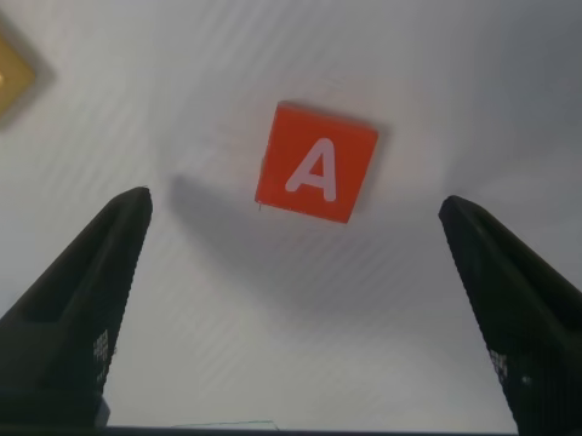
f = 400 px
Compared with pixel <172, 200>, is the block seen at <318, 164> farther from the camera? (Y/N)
N.
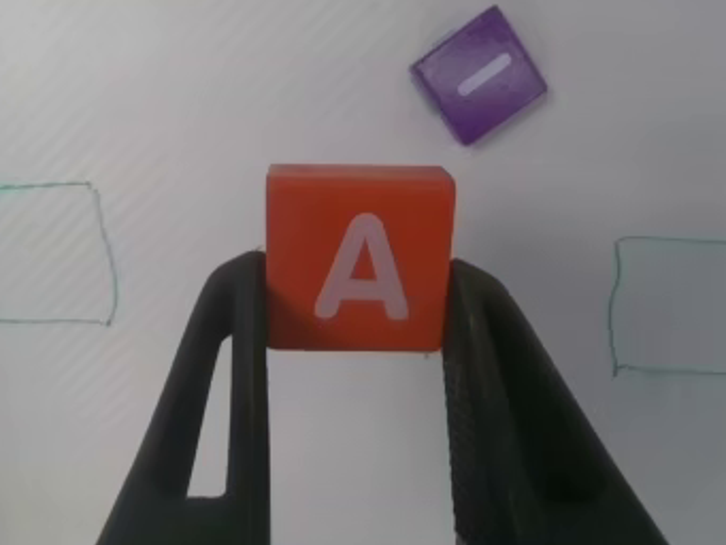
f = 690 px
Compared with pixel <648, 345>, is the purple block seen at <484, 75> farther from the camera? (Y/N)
N.
